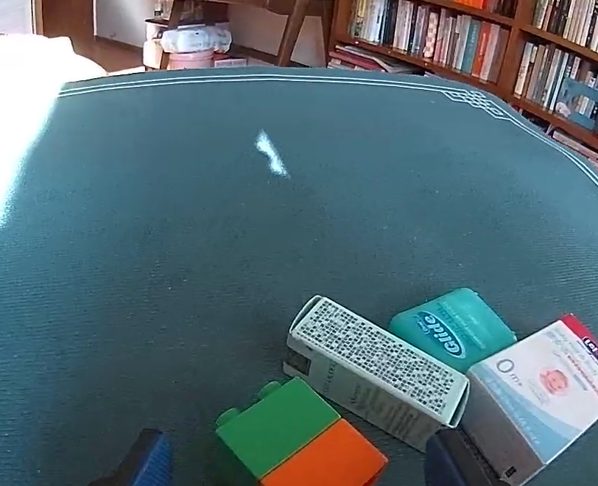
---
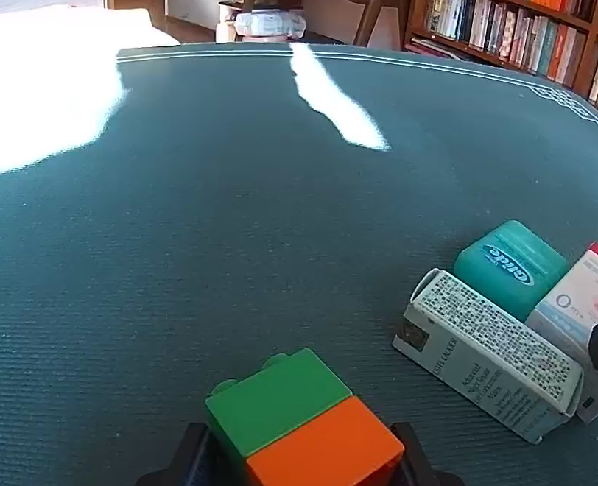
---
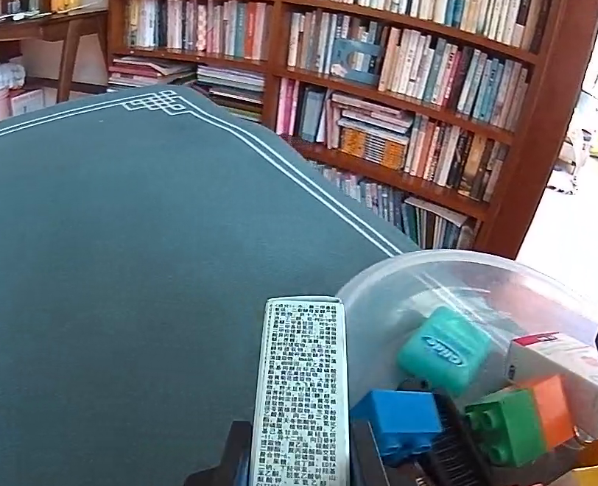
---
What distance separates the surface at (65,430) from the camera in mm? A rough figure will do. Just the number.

167

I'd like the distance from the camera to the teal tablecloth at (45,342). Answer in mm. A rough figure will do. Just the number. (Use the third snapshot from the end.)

160

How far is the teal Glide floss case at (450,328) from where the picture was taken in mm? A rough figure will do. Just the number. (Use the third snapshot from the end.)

172

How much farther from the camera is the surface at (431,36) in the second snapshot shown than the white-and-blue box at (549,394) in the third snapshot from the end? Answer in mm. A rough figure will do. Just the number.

1506

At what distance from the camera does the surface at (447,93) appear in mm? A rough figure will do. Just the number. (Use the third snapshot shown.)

1252

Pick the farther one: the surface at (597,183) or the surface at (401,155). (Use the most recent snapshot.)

surface at (597,183)

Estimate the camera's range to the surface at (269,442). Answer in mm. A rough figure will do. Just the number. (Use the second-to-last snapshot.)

91

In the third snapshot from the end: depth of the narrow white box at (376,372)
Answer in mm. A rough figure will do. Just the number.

141

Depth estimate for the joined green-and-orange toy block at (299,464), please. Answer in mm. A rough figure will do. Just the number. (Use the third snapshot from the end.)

106

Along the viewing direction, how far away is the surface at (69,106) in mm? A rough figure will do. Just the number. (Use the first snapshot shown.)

362

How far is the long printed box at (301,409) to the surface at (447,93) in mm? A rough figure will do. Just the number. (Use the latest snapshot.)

1323

